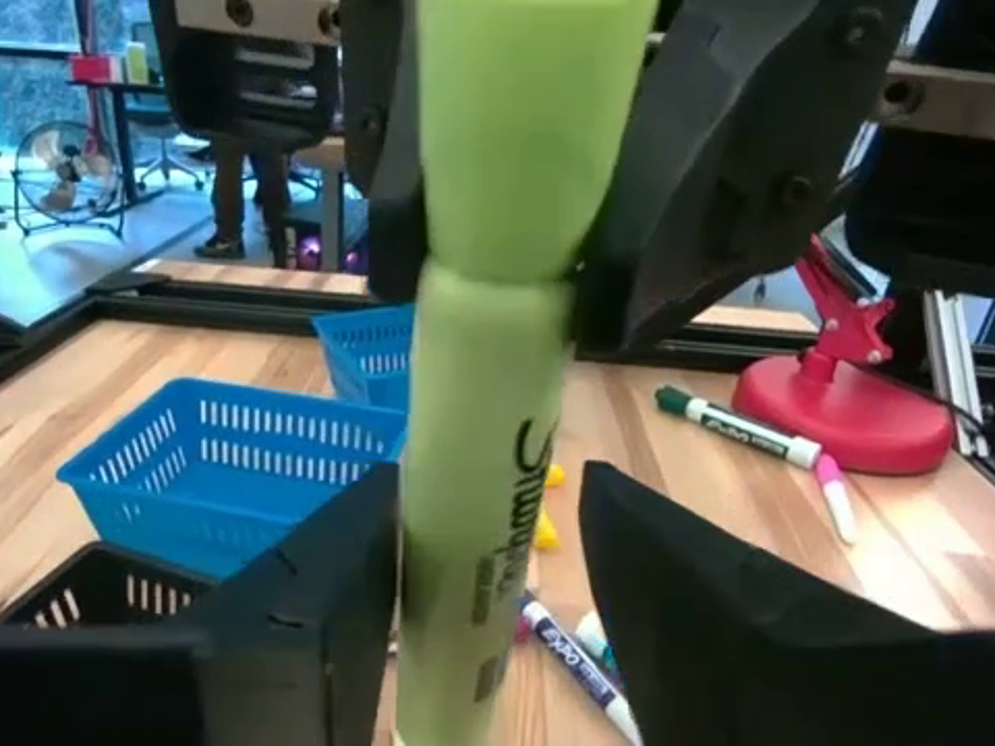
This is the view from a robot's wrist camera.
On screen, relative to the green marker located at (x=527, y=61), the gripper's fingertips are lower.
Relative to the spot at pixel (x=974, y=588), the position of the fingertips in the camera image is higher.
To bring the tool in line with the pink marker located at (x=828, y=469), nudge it right.
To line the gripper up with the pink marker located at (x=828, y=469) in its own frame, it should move 25 centimetres right and 15 centimetres down.
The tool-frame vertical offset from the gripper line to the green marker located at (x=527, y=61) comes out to 6 centimetres up.
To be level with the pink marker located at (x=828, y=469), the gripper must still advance 30 centimetres.
